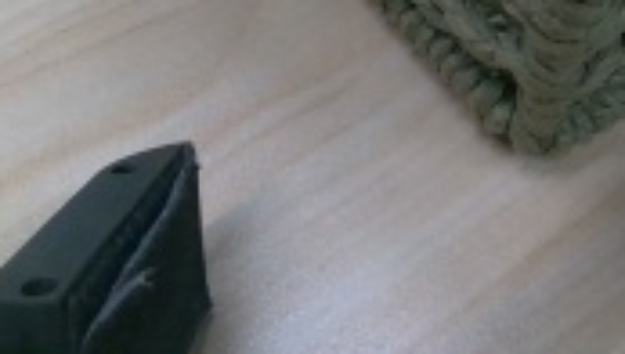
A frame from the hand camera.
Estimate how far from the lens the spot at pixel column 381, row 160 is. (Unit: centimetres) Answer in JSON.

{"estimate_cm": 11.8}

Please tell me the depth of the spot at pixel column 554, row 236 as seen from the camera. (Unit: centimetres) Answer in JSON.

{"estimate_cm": 11.0}

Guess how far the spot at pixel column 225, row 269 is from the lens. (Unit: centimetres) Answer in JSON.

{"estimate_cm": 11.3}

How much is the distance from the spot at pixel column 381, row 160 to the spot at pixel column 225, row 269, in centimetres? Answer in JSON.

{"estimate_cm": 2.8}

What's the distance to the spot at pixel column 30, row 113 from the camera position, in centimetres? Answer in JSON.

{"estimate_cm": 12.6}

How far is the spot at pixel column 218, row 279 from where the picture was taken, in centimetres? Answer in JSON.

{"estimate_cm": 11.2}

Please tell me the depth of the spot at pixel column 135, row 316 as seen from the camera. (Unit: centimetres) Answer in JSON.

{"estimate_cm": 7.6}

